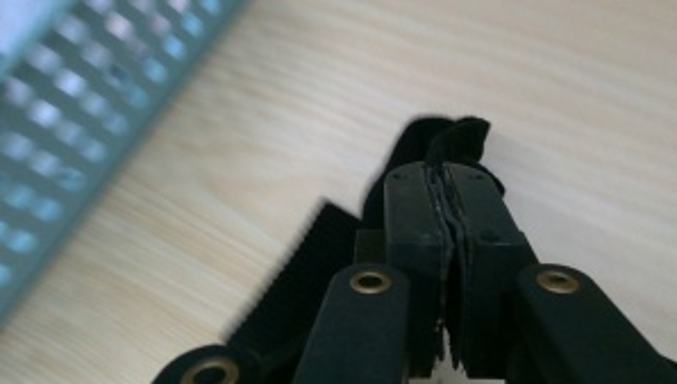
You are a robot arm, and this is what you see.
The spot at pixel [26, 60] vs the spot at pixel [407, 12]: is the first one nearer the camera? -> Yes
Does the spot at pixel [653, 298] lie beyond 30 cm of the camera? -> No
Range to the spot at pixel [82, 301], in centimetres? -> The camera sees the spot at pixel [82, 301] at a depth of 22.3 cm.
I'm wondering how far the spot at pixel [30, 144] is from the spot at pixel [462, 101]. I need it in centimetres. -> The segment joining the spot at pixel [462, 101] and the spot at pixel [30, 144] has a length of 17.9 cm.
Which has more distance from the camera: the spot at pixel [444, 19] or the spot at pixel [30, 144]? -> From the camera's viewpoint, the farther of the spot at pixel [30, 144] and the spot at pixel [444, 19] is the spot at pixel [444, 19].
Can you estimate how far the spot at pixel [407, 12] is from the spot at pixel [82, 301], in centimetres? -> The real-world distance between the spot at pixel [82, 301] and the spot at pixel [407, 12] is approximately 20.5 cm.
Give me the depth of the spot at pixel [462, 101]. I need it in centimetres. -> The camera sees the spot at pixel [462, 101] at a depth of 23.2 cm.
